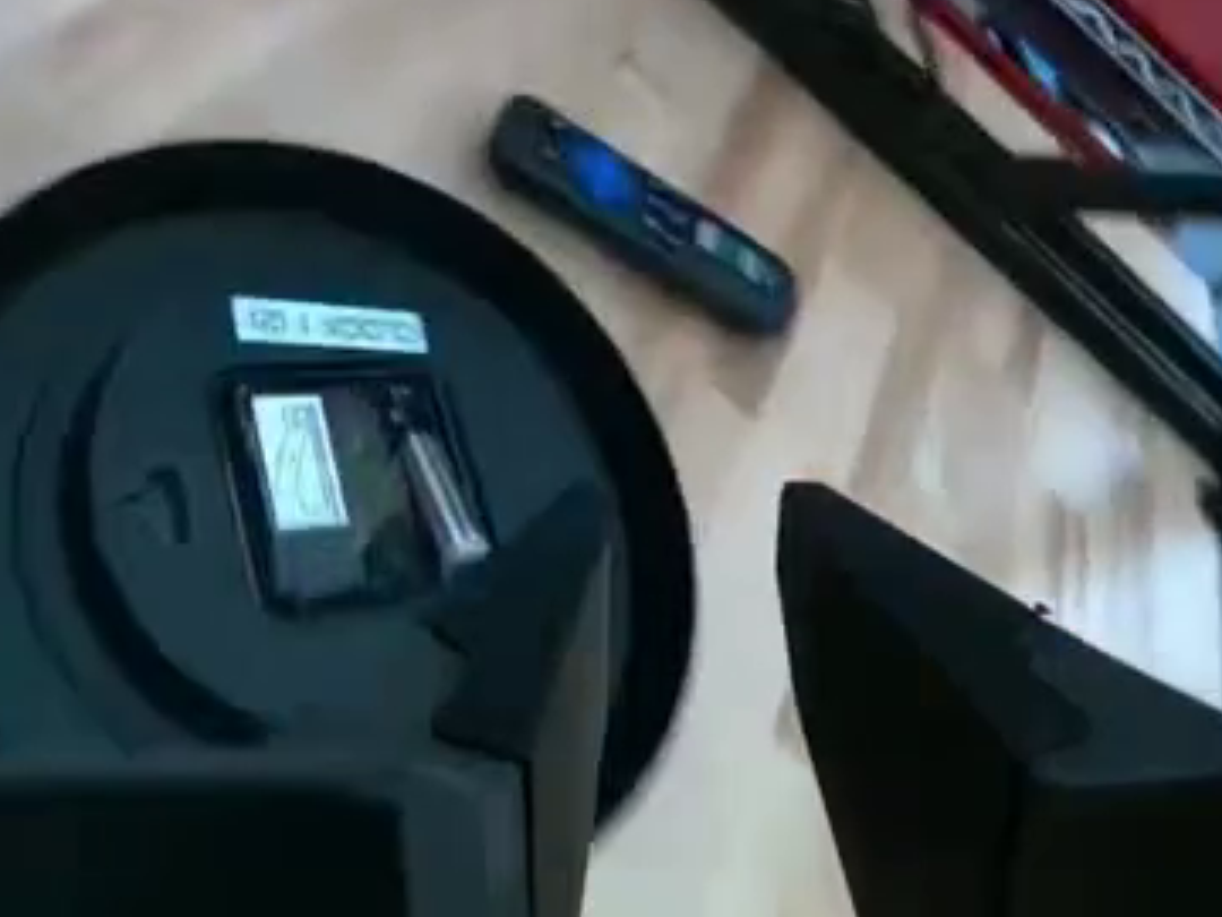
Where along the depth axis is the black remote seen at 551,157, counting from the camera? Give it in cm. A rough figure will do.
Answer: 41 cm
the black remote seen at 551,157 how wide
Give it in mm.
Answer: 34 mm
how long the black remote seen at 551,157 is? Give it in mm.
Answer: 141 mm
